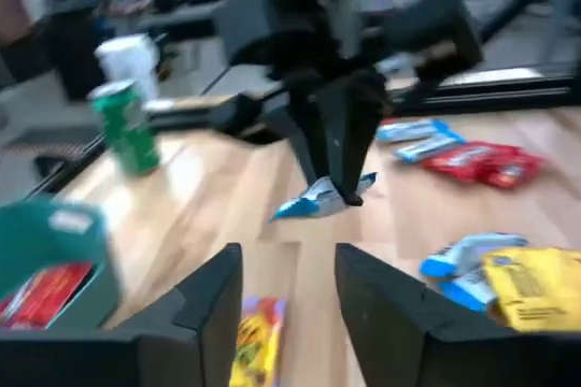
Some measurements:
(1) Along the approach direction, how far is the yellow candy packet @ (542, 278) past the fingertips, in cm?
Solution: 9.8 cm
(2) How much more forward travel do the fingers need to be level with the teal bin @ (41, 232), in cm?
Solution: 20.9 cm
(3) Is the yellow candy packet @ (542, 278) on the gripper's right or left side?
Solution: right
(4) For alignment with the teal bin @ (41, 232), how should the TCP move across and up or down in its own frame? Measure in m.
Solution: 0.223 m to the left, 0.093 m down
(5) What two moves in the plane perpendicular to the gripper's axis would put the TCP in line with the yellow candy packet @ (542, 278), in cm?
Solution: 17.6 cm to the right, 7.3 cm down
